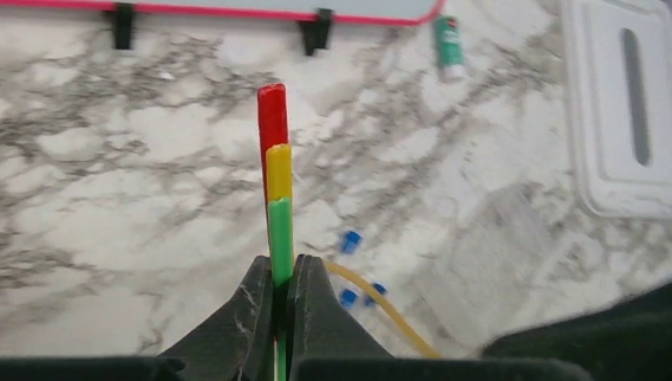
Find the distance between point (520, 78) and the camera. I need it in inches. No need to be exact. Roughly 22 inches.
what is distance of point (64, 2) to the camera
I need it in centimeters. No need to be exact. About 32 centimeters.
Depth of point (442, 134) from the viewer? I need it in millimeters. It's 493 millimeters away.
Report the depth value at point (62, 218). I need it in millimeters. Estimated at 324 millimeters.
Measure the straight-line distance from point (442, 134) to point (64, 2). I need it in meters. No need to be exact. About 0.33 meters.
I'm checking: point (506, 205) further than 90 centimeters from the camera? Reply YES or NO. NO.
